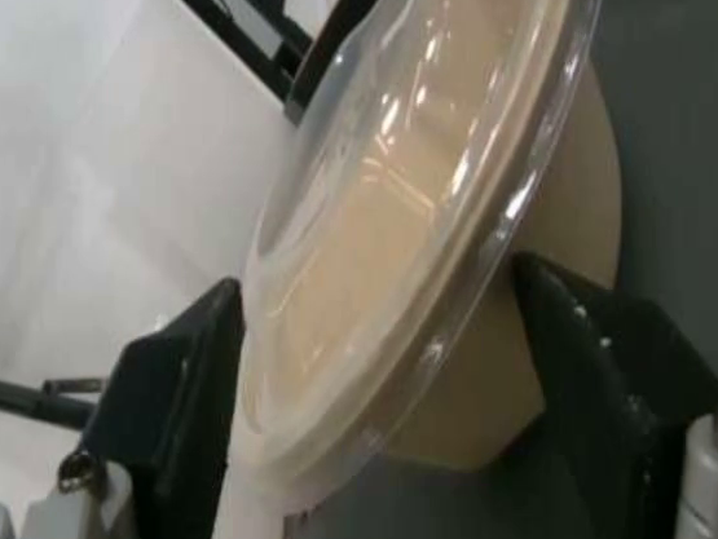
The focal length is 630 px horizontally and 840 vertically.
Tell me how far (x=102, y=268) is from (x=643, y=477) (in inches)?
25.61

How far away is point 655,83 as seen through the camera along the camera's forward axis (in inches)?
7.93

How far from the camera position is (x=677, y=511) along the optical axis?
0.270 ft

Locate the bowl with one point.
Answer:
(405, 181)

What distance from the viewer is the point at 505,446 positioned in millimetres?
178

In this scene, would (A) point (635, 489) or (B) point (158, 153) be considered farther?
(B) point (158, 153)

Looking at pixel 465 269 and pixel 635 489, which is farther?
pixel 465 269

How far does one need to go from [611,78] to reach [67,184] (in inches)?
22.37

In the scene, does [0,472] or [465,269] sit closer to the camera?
[465,269]

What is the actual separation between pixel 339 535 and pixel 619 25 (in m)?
0.180

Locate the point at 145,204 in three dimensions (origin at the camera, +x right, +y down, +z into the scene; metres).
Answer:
(-0.217, -0.050, 0.630)

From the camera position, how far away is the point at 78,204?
25.26 inches

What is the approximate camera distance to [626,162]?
0.641 feet

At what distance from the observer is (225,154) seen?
63.5 cm

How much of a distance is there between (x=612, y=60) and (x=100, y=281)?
0.564 metres

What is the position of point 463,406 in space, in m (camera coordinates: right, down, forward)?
(0.026, 0.026, 0.161)

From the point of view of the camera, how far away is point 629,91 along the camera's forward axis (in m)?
0.213

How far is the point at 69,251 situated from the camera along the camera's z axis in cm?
64.5
